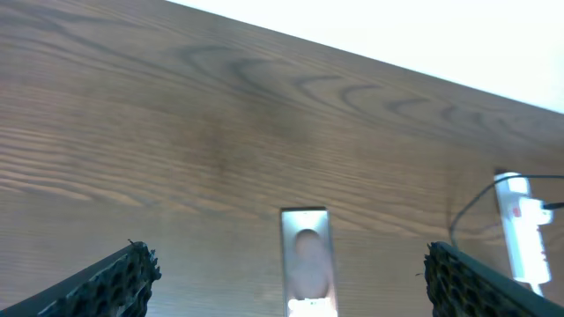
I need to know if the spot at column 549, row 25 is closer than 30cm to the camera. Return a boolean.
False
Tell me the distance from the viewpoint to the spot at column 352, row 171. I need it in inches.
Close to 19.3in.
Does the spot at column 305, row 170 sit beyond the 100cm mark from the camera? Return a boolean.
False
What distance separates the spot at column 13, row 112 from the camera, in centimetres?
I'd say 36.9cm.
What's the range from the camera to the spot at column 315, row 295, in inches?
Estimated at 16.2in.
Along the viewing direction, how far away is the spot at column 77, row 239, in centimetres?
The depth is 34.8cm.
